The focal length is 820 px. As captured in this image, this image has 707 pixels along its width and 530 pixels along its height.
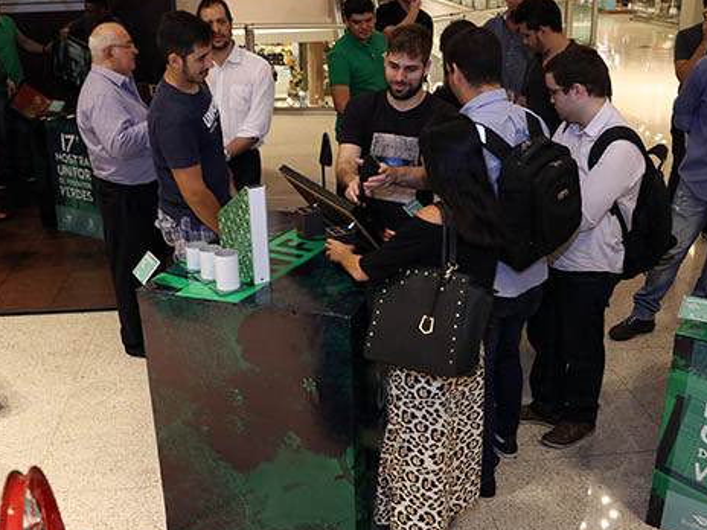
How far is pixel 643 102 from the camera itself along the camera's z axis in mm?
10155

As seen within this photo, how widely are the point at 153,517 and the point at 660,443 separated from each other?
71.1 inches

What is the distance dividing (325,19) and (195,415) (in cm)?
1210

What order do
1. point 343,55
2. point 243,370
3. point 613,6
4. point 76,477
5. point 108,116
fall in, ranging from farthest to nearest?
point 613,6 > point 343,55 > point 108,116 > point 76,477 > point 243,370

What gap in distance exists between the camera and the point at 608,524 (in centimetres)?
295

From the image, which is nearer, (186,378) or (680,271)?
(186,378)

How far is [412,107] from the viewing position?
338 centimetres

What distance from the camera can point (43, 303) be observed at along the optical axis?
15.9ft

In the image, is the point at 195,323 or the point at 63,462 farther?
the point at 63,462

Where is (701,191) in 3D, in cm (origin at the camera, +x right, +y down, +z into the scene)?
(163, -35, 389)

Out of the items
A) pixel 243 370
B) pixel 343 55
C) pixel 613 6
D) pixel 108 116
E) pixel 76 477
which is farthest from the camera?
pixel 613 6

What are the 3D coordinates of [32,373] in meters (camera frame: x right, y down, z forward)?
(-1.59, 0.54, 4.04)

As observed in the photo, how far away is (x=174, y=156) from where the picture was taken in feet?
10.3

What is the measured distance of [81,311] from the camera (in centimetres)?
474

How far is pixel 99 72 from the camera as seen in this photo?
150 inches

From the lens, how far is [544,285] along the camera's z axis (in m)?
3.25

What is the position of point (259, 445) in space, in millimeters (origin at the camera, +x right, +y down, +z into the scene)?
(-292, 560, 2551)

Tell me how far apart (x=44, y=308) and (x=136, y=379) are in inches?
45.0

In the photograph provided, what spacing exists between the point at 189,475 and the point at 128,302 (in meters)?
1.65

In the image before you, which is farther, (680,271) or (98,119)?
(680,271)

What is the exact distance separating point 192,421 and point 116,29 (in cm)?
211

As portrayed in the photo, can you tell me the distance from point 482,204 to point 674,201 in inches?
90.2

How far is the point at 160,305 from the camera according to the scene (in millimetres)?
2503
